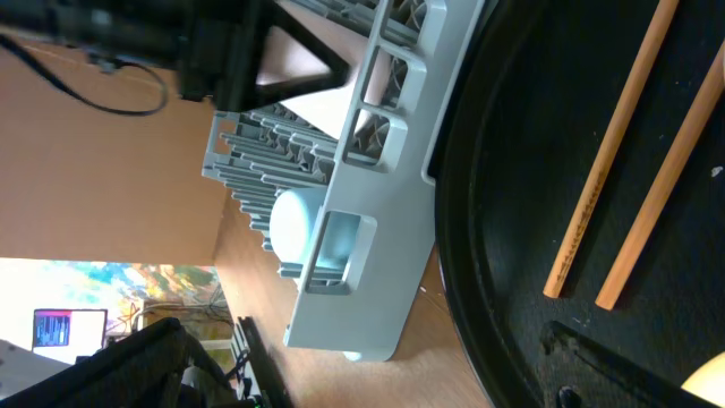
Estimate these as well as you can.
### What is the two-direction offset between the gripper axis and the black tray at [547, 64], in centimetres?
right 11.8 cm and up 5.5 cm

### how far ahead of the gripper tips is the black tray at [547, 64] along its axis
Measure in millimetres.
approx. 175 mm

